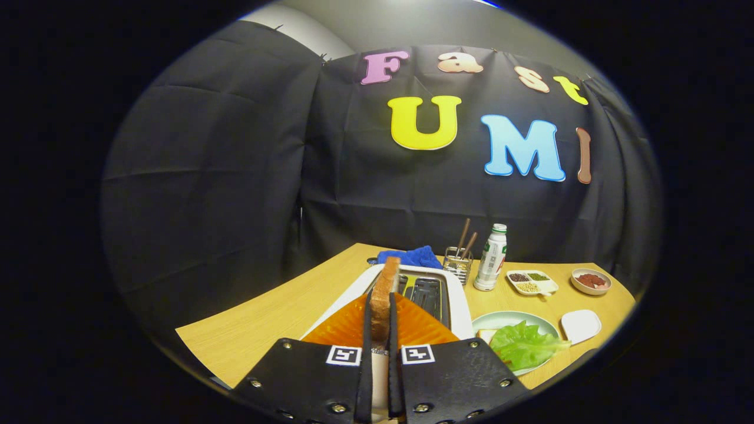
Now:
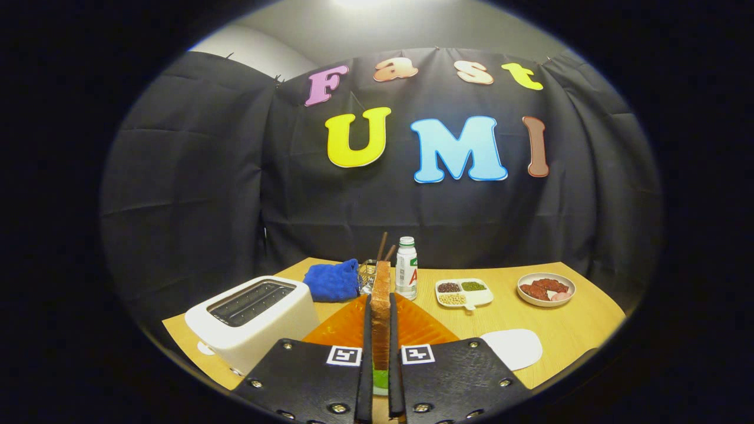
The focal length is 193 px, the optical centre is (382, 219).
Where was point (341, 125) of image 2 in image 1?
[407, 106]
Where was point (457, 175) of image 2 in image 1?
[524, 172]
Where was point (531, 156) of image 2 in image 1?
[580, 163]
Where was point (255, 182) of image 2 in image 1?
[297, 158]
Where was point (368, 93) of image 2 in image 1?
[433, 80]
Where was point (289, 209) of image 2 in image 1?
[338, 190]
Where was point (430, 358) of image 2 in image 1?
on the gripper
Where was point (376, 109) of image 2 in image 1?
[445, 96]
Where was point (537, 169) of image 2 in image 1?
[584, 176]
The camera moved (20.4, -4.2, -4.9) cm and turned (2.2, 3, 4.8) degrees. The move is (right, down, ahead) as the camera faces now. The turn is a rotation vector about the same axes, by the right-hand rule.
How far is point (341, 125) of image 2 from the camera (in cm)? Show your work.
Same point in image 1: (407, 106)
Lens distortion: too large to triangulate
Estimated depth: about 73.6 cm
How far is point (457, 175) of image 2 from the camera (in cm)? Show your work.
Same point in image 1: (524, 172)
Lens distortion: too large to triangulate
Estimated depth: about 62.2 cm
